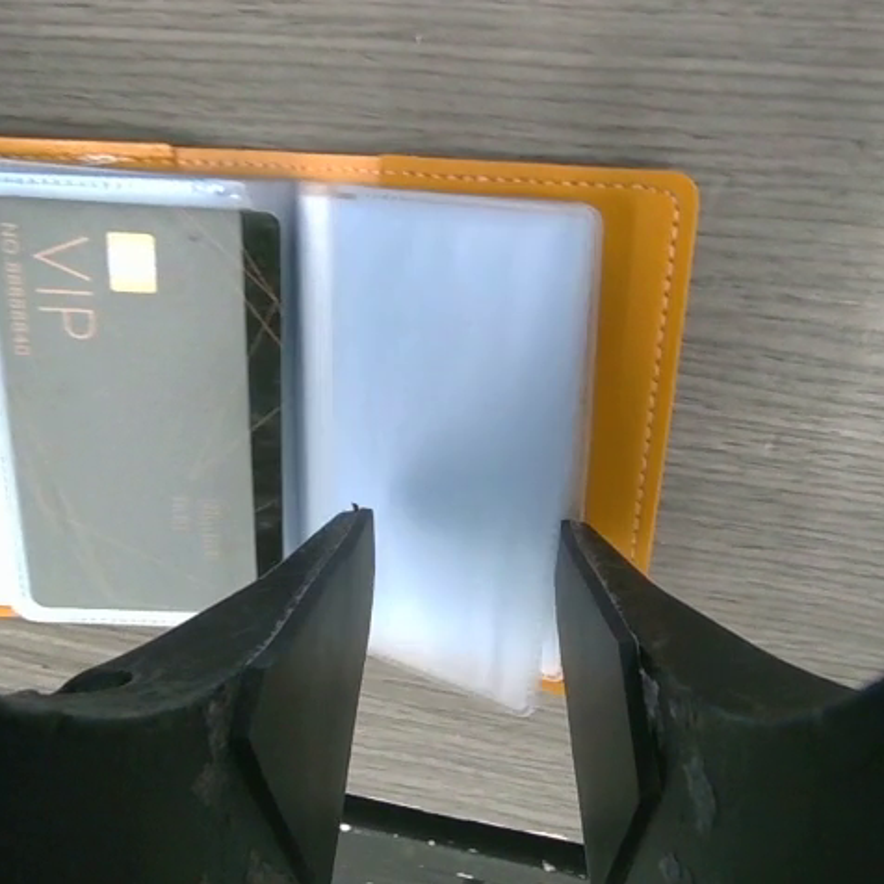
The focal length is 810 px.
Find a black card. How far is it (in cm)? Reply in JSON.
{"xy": [136, 286], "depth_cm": 14.8}
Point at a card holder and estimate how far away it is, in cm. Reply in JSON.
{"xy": [623, 214], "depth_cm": 13.9}
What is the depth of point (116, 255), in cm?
14.6
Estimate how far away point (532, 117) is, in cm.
14.9
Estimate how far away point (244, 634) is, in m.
0.09
